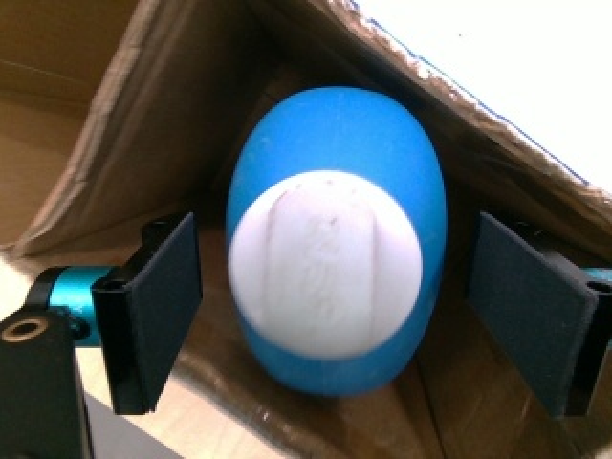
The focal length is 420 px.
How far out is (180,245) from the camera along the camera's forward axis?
9.4 cm

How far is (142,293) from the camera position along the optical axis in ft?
0.242

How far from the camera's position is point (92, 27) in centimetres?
21.9

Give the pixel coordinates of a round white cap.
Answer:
(324,261)

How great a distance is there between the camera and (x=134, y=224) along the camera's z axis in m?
0.179

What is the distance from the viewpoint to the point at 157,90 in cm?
13.2

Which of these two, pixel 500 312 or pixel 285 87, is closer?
pixel 500 312

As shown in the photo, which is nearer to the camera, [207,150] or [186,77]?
[186,77]

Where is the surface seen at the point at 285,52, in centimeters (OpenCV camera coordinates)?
(-1.1, -10.1, 23.5)

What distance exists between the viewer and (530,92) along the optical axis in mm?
238

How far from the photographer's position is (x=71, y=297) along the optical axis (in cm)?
7.6

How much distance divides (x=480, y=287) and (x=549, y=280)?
0.026 m

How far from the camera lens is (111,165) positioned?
13.1 cm

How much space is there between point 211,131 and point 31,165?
0.085 meters

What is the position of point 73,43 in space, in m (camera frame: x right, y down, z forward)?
(-0.121, -0.097, 0.213)

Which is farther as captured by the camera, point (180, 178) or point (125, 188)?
point (180, 178)

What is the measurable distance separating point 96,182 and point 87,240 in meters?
0.028

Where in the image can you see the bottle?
[337, 144]

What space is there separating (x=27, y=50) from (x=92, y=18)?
40 mm
